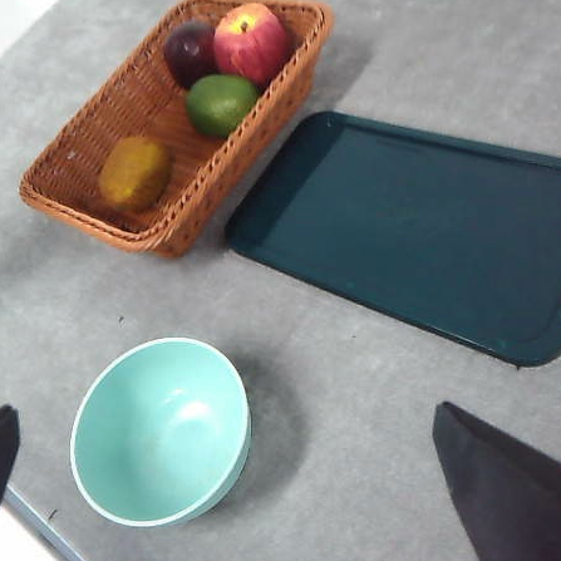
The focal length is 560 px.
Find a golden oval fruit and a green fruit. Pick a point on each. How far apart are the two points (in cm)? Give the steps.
Golden oval fruit: pixel (134, 173), depth ≈ 49.3 cm
Green fruit: pixel (219, 102), depth ≈ 49.9 cm
Offset in the image plane ≈ 9.7 cm
Depth offset = 49.9 - 49.3 = 0.6 cm
Total distance = √(offset in the image plane² + depth offset²) = √(9.7² + 0.6²) = 9.7 cm
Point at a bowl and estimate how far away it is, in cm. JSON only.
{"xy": [162, 431], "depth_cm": 40.9}
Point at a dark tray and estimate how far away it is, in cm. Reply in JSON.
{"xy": [429, 231], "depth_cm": 42.4}
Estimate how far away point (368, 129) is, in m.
0.498
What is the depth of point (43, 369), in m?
0.483
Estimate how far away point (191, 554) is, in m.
0.364
